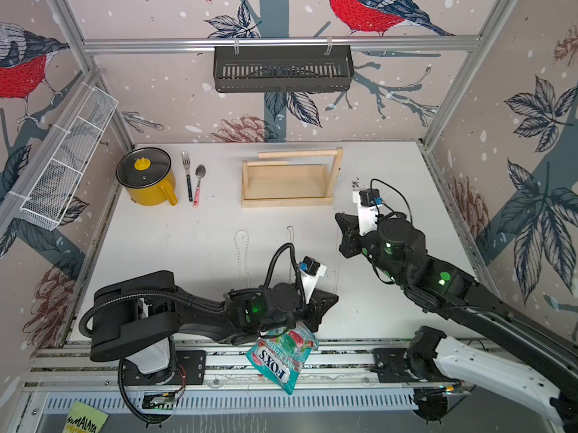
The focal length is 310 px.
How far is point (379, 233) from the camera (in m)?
0.539
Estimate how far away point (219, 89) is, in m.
0.923
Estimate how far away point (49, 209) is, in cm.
73.5
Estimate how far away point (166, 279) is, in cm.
48.2
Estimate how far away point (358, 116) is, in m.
1.190
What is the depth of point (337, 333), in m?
0.798
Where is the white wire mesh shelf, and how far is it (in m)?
(45, 207), 0.733 m
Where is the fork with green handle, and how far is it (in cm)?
(185, 155), 117.8 cm
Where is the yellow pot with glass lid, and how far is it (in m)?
(148, 176), 0.976 m
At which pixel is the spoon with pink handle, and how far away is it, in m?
(200, 170), 1.130 m
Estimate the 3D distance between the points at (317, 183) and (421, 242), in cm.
60.0
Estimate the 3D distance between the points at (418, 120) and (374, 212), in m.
0.753
